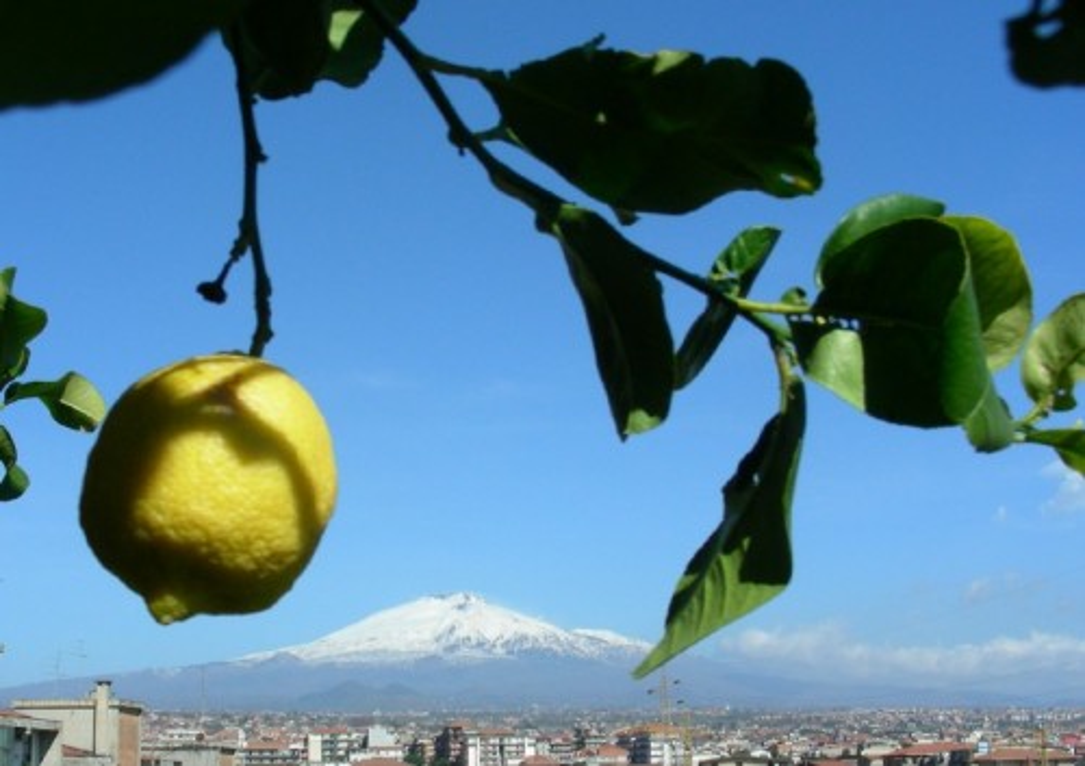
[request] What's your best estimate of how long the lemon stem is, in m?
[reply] 0.099 metres
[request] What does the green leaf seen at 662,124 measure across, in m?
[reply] 0.047 metres
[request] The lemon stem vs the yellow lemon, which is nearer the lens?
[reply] The yellow lemon
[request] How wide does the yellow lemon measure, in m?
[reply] 0.074 metres
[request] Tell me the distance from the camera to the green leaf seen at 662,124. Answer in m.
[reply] 0.600 metres
